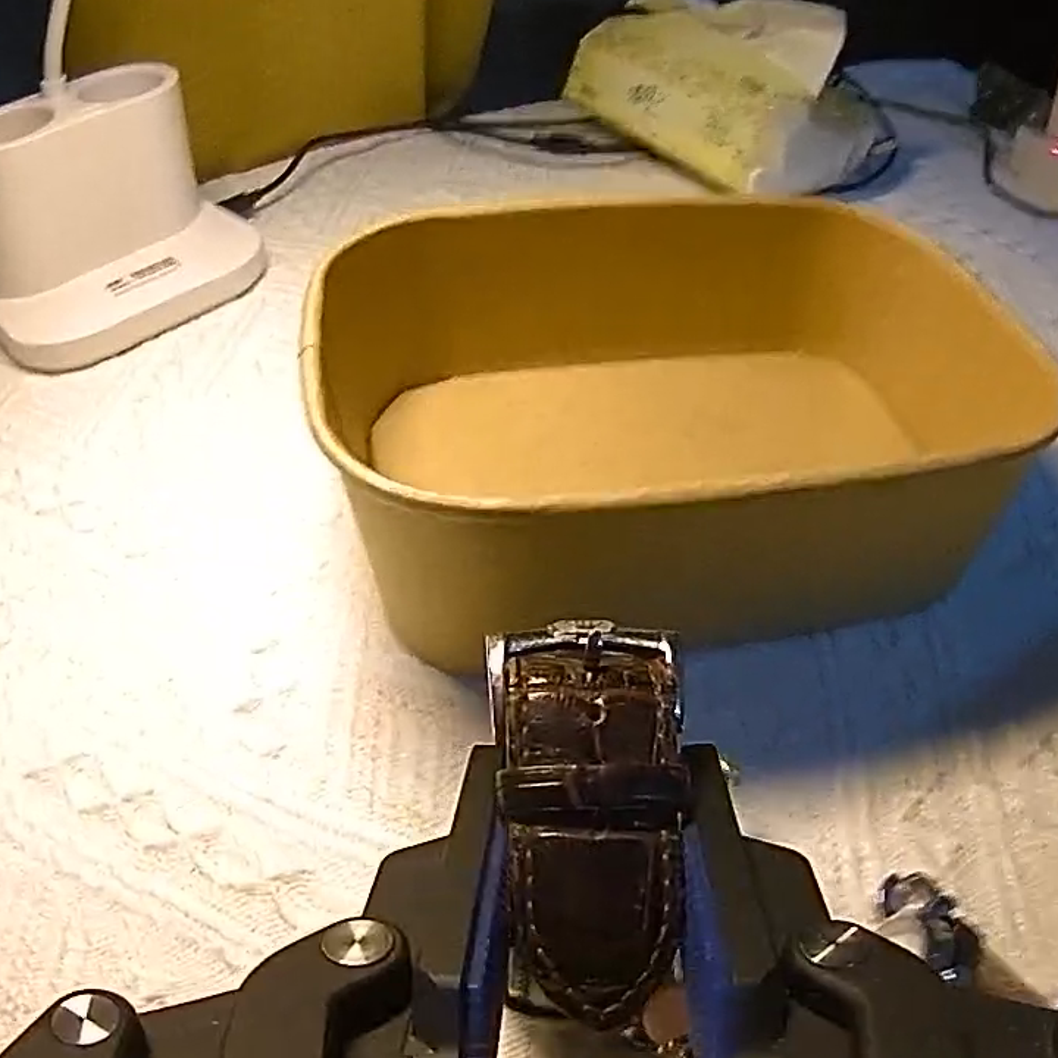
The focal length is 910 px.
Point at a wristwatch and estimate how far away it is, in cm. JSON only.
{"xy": [588, 697], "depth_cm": 10.9}
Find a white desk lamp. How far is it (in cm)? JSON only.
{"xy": [99, 246], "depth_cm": 28.0}
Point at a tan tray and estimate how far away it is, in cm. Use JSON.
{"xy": [719, 418], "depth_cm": 24.8}
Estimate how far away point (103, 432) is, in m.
0.236
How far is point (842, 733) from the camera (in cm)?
18.3
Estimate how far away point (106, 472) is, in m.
0.224
